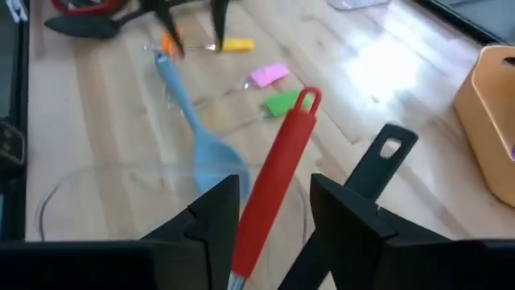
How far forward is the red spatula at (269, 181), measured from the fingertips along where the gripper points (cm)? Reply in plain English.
Depth-wise, along the approach, the red spatula at (269, 181) lies in front of the fingers by 6.0 centimetres.
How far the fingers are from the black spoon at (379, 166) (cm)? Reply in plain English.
Measured at the fingertips, my distance to the black spoon at (379, 166) is 10.4 centimetres.
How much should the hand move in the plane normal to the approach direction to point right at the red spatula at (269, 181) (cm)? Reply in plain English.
To center the red spatula at (269, 181) on the tool axis, the gripper moves 0.2 centimetres left and 2.8 centimetres down.
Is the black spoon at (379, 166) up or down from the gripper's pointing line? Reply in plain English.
For pointing at the black spoon at (379, 166), the required vertical shift in the gripper frame is down.
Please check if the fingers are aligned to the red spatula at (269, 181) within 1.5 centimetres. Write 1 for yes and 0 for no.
0
